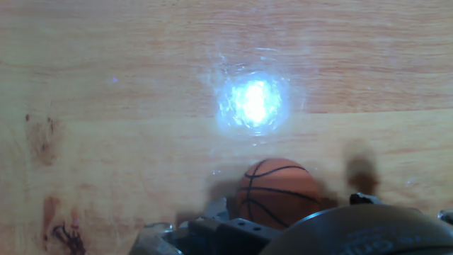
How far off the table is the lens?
The lens's height over the table is 0.273 m.
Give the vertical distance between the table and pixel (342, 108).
Measured up from the table, pixel (342, 108) is at 0.000 m.
